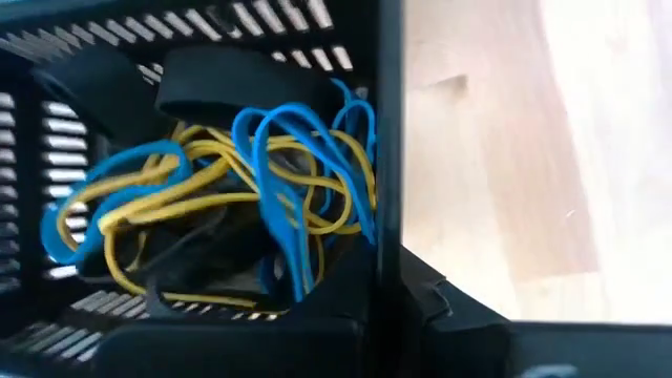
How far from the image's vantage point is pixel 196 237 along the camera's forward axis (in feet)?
0.575

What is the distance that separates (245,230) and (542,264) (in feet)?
0.558

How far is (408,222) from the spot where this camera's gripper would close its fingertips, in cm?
11.7

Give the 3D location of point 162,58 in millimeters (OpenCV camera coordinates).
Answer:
(-95, -72, 180)

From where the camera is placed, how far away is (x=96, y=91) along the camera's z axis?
0.575ft

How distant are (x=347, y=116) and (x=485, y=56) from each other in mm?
102

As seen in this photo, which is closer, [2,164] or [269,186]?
[269,186]

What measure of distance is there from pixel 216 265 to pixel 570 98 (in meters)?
0.212

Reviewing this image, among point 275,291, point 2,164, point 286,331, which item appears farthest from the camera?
point 2,164

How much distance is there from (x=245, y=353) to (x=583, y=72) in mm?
224

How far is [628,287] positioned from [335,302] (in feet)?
0.662

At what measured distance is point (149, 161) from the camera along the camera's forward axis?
0.621ft

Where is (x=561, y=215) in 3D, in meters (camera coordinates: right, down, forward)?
(0.127, 0.013, 0.193)

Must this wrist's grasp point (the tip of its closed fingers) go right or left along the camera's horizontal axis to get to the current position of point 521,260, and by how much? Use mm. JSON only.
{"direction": "right", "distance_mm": 98}

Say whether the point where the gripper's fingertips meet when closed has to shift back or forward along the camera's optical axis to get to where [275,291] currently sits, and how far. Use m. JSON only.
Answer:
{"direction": "forward", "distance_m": 0.066}

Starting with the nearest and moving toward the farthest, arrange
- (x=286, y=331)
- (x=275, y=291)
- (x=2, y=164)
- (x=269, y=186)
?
(x=286, y=331), (x=269, y=186), (x=275, y=291), (x=2, y=164)

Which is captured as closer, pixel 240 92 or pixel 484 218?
pixel 240 92

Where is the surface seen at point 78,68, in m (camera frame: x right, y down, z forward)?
(-0.132, -0.063, 0.170)

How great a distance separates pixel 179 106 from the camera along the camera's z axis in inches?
6.51

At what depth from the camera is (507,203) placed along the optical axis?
20.2 cm

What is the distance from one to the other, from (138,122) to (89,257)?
3.27 inches

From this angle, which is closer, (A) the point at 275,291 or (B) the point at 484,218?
(A) the point at 275,291

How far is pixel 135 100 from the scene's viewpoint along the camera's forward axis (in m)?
0.185

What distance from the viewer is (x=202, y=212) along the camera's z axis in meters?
0.178

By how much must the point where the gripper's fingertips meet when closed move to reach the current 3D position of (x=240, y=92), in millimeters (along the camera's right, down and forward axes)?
(-56, -65, 48)

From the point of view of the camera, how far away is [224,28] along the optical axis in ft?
0.513

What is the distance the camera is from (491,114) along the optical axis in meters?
0.202
